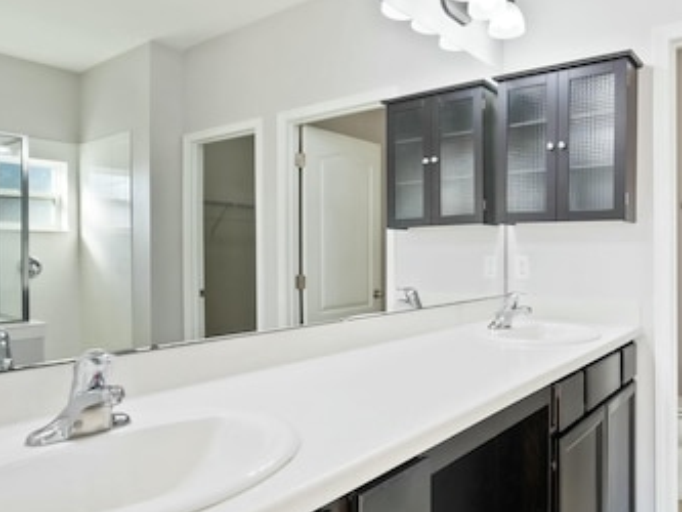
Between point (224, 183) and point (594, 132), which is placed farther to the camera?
point (594, 132)

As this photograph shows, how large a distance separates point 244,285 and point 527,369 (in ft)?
2.42

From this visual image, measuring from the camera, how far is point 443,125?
2161mm

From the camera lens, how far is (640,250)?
6.74ft

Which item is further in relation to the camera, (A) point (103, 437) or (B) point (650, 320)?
(B) point (650, 320)

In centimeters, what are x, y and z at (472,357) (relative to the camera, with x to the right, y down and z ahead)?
(38, 29, 155)

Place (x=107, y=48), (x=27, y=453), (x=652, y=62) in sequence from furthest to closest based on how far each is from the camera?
(x=652, y=62) > (x=107, y=48) > (x=27, y=453)

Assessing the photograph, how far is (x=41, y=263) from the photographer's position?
3.49 feet

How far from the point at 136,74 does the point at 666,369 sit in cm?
201

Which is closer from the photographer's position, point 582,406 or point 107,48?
point 107,48

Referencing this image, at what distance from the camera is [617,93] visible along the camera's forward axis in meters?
1.96

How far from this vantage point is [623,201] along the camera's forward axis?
1.95m

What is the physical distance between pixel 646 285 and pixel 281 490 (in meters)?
1.86

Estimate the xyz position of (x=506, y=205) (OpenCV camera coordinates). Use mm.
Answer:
(704, -209, 2276)

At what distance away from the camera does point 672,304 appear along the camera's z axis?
1999 millimetres

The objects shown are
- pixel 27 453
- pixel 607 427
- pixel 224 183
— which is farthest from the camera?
pixel 607 427

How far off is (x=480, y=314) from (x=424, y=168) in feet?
2.28

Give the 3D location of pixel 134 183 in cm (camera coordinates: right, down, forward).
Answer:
(-43, -15, 121)

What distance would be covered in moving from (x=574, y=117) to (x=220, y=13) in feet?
4.55

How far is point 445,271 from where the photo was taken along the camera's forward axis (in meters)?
2.18

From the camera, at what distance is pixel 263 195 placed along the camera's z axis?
1.48m

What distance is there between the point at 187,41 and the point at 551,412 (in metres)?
1.26

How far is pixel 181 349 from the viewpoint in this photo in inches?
49.2
